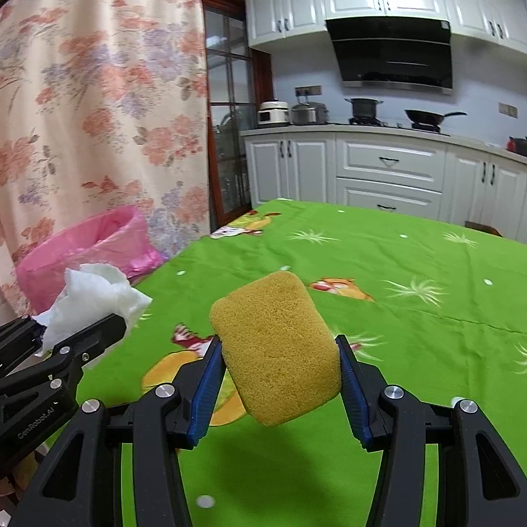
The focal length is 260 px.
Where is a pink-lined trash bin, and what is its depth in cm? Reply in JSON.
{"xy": [114, 236], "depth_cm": 28.6}
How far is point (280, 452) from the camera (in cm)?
13.8
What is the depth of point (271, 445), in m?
0.143
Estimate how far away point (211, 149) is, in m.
1.805
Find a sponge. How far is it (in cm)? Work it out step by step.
Position in the image: (278, 349)
Edge pixels: (228, 370), (327, 326)
Apparent size = sqrt((327 - 228)**2 + (370 - 326)**2) = 108 px
True size ~ 4.6 cm
Depth = focal length * true size / apparent size = 260 * 4.6 / 108 = 11.1 cm
